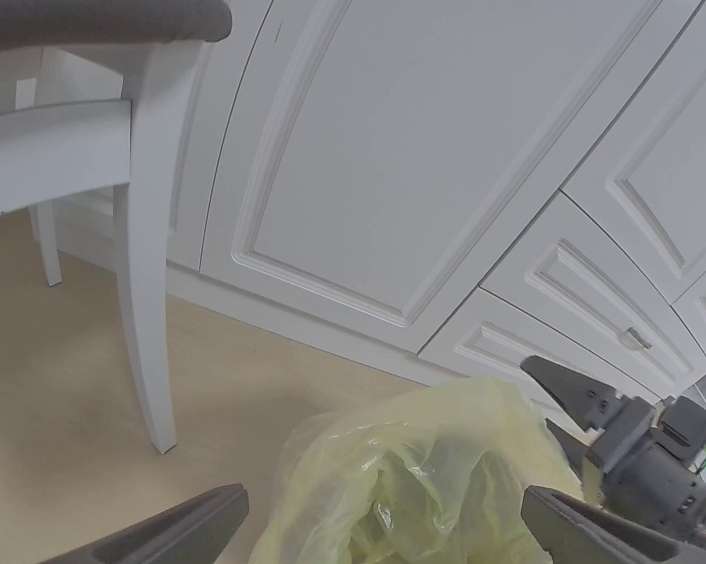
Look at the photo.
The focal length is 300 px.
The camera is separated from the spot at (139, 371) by 22.2 cm.
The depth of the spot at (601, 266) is 39.7 cm.
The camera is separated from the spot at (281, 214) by 41.3 cm.
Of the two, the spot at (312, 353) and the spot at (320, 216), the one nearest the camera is the spot at (320, 216).
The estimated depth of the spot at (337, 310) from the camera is 49.9 cm.
